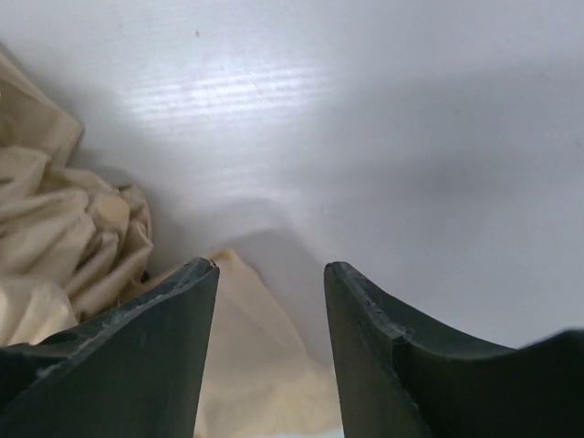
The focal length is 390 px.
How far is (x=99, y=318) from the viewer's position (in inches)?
3.41

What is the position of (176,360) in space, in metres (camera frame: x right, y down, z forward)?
(-0.027, 0.033, 0.092)

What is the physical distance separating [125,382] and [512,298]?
23.9 cm

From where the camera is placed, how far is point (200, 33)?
21.1 cm

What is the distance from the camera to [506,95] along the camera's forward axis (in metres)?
0.207

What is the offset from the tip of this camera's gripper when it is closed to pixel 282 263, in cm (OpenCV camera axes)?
(0.3, 1.0, 9.7)

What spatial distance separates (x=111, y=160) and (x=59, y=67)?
60 millimetres

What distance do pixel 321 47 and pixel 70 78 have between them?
0.483 ft

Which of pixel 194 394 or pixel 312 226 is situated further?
pixel 312 226

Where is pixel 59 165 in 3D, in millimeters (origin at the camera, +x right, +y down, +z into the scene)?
(-139, -32, 229)

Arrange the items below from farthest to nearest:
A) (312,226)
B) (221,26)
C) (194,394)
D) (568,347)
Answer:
1. (312,226)
2. (221,26)
3. (194,394)
4. (568,347)

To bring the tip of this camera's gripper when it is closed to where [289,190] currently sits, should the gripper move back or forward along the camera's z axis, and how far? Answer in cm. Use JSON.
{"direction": "forward", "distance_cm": 8.2}

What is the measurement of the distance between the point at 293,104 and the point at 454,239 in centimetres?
12.1

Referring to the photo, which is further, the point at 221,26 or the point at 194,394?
the point at 221,26

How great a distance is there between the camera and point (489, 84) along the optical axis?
206 millimetres

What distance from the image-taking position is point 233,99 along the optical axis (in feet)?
0.719

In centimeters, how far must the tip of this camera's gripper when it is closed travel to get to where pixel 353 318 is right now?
5.6

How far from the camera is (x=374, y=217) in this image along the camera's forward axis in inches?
9.14

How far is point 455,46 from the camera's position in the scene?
202 mm

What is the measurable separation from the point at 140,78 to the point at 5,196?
0.096 metres

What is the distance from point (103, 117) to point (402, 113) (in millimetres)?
173

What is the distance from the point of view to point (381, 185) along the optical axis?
0.226m

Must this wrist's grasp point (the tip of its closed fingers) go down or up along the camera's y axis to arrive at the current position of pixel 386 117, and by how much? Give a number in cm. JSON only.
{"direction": "up", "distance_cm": 7.3}

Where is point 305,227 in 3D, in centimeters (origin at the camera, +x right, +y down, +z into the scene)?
(0.8, 0.5, 23.8)

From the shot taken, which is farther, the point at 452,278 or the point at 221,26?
the point at 452,278

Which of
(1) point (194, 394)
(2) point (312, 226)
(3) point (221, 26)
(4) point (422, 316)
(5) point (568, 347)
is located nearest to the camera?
(5) point (568, 347)

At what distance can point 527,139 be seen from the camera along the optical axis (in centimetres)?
21.2
